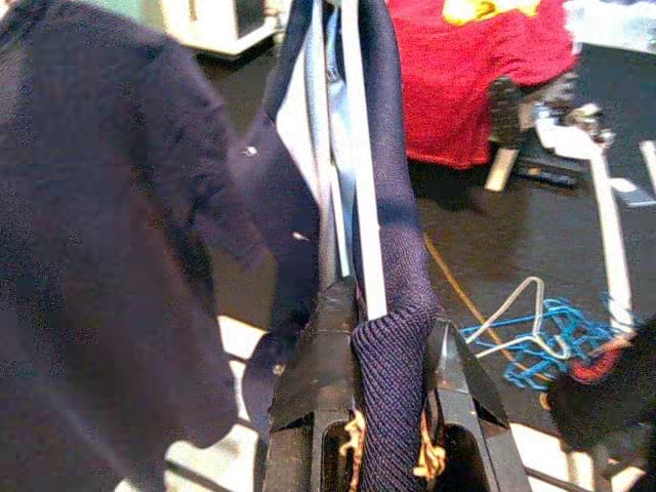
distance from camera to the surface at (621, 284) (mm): 1063
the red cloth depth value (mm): 1037
